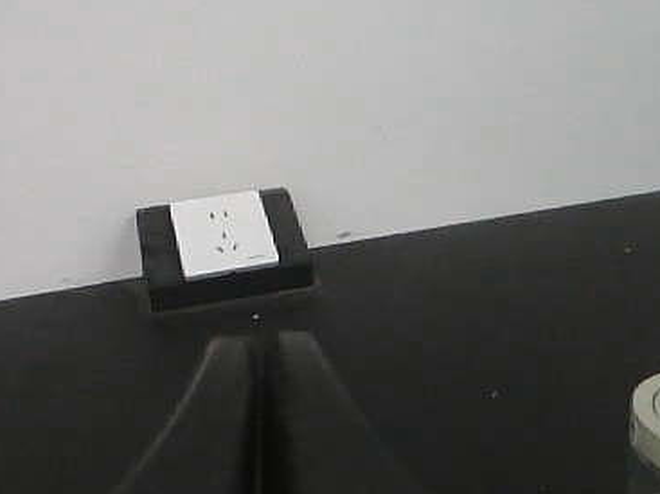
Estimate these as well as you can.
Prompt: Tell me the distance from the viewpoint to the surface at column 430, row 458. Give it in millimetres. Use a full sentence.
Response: The z-distance from the camera to the surface at column 430, row 458 is 552 millimetres.

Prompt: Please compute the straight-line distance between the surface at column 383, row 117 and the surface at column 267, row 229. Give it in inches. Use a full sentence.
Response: The distance from the surface at column 383, row 117 to the surface at column 267, row 229 is 6.5 inches.

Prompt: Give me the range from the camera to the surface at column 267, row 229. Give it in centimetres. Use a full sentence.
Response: The surface at column 267, row 229 lies at roughly 80.1 centimetres from the camera.

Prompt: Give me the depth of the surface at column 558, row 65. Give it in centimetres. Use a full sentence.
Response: Measured from the camera, the surface at column 558, row 65 is 88.9 centimetres away.

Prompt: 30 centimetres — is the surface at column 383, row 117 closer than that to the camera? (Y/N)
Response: N

